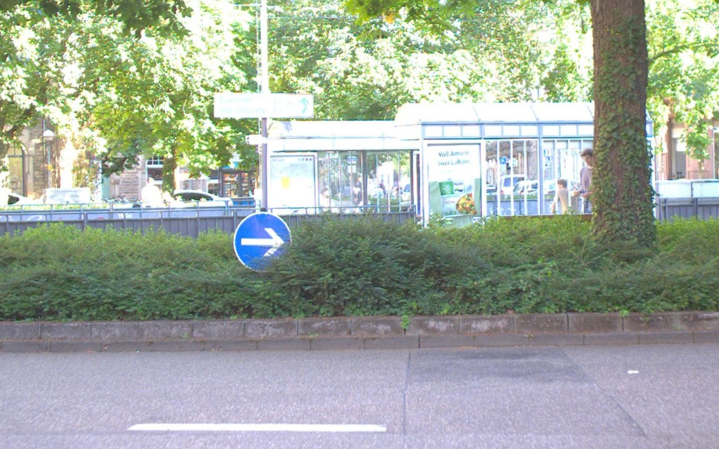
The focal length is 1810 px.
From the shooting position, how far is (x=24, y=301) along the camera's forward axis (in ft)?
59.1

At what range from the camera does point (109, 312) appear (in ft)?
58.6

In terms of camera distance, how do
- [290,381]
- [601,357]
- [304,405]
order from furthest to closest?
1. [601,357]
2. [290,381]
3. [304,405]

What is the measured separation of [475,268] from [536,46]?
41115 mm

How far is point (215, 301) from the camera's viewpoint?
17696 mm

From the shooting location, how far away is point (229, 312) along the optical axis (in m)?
17.8

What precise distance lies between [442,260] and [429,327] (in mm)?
772

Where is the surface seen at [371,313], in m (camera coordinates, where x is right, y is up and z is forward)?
(0.11, -0.85, 17.41)

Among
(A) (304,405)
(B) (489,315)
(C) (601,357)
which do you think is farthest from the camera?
(B) (489,315)

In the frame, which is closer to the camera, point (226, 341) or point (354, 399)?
point (354, 399)

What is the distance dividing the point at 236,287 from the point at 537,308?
2.94 meters

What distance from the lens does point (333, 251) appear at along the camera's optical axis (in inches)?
690

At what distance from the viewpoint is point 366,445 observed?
1004cm

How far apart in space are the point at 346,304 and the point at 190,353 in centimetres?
171

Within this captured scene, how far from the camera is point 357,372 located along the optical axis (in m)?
14.3

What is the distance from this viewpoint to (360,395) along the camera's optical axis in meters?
12.6

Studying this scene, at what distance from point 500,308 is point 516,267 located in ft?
4.06

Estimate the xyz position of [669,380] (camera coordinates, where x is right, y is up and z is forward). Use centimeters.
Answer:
(225, -113, 1312)

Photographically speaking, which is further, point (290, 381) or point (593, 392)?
point (290, 381)

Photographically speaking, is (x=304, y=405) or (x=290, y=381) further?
(x=290, y=381)

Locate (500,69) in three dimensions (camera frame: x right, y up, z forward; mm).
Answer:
(4302, 4679, 54983)

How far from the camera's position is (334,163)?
45006mm

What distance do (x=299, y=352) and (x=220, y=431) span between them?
5748 mm
